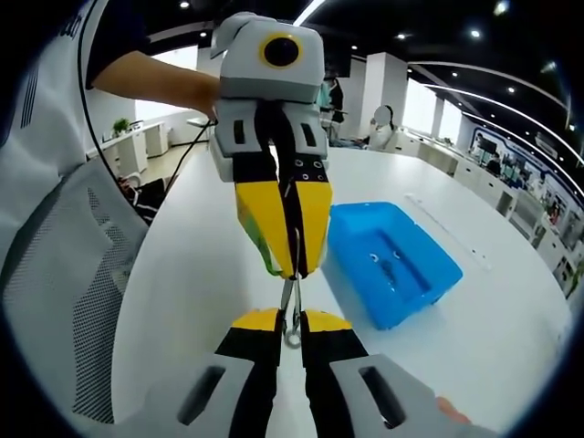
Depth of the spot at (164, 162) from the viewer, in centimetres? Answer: 268.7 centimetres
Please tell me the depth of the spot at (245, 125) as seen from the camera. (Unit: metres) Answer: 0.111 metres
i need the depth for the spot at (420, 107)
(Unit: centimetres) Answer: 355.1 centimetres
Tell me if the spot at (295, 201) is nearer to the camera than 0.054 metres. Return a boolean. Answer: false
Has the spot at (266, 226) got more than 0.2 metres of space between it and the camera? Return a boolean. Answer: false
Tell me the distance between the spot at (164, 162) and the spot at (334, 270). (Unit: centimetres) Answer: 353.2 centimetres
